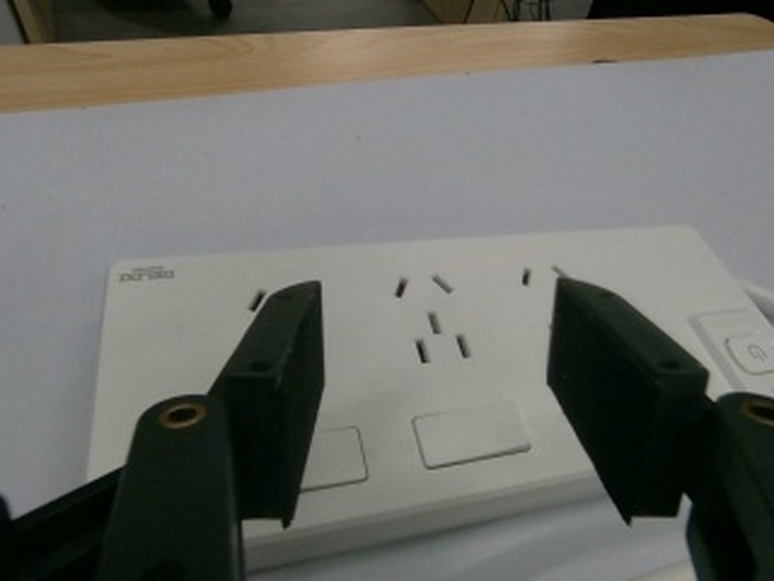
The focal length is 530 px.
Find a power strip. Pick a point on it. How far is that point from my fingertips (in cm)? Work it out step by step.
Where the fingertips would meet: pixel (427, 325), depth ≈ 11.4 cm
Power strip: pixel (448, 449), depth ≈ 13.3 cm
Ahead = object depth - fingertip depth = 13.3 - 11.4 = 1.9 cm
Right of the fingertips ≈ 0.7 cm
Down from the fingertips ≈ 3.3 cm
Straight-line distance = √(ahead² + right² + down²) = √(1.9² + 0.7² + 3.3²) = 3.9 cm
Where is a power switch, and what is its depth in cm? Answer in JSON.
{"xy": [753, 352], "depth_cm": 16.8}
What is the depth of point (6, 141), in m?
0.216
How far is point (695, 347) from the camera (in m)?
0.168
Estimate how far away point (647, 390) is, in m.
0.072
